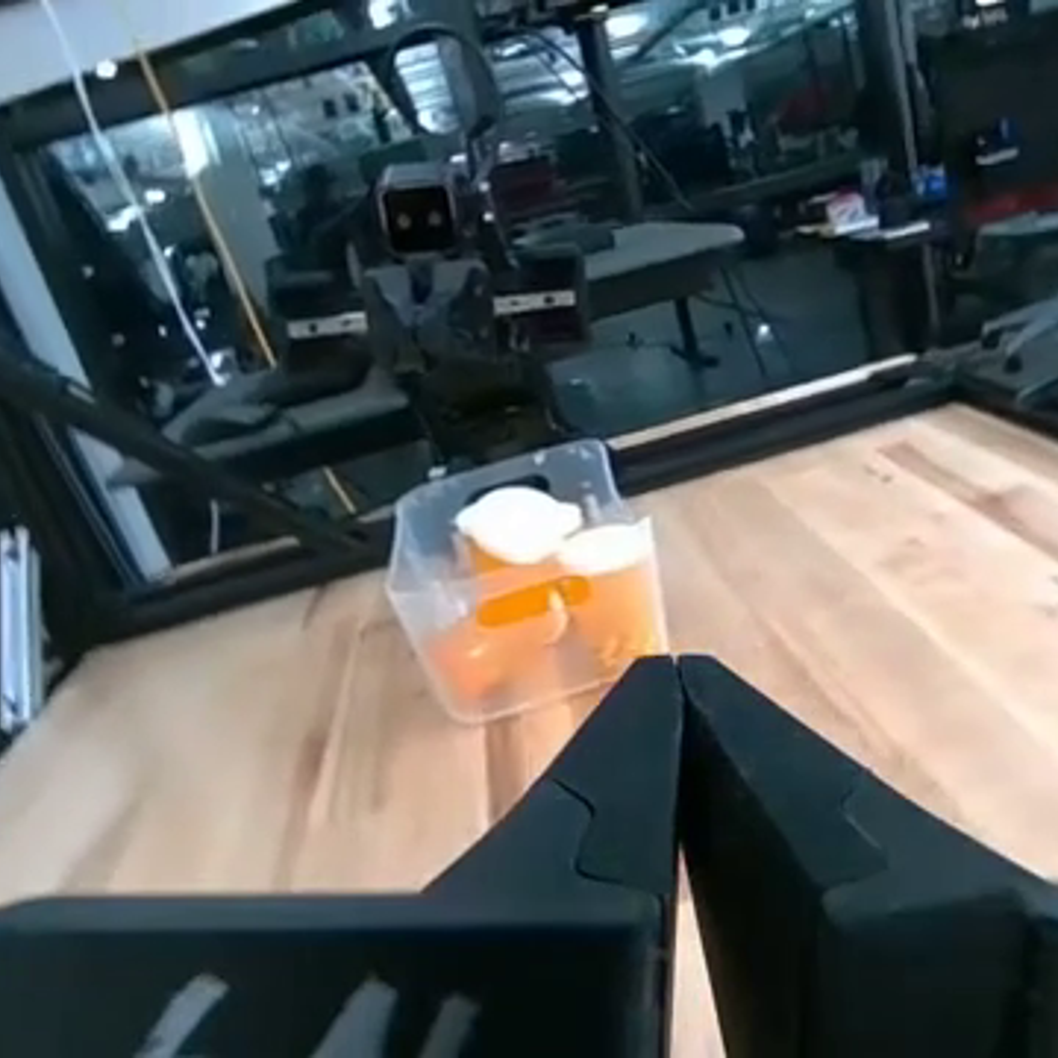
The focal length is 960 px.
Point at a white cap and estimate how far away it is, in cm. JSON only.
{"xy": [521, 524], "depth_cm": 47.5}
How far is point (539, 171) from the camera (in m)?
0.625
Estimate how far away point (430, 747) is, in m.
0.483
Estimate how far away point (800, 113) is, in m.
3.605
